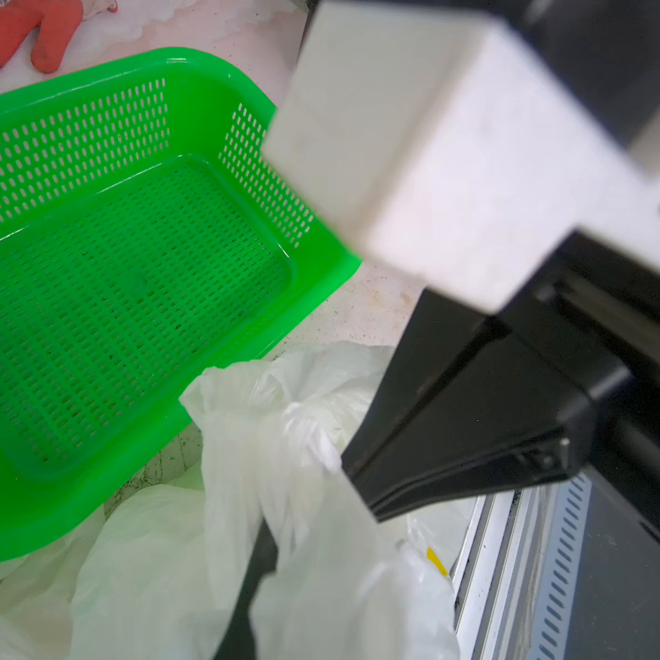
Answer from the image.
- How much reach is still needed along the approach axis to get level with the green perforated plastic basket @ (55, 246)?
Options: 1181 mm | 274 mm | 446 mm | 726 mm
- 274 mm
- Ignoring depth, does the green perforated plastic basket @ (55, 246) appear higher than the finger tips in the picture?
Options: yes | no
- yes
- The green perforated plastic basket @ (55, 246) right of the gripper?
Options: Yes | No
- No
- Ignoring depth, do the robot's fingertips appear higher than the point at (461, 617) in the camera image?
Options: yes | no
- yes
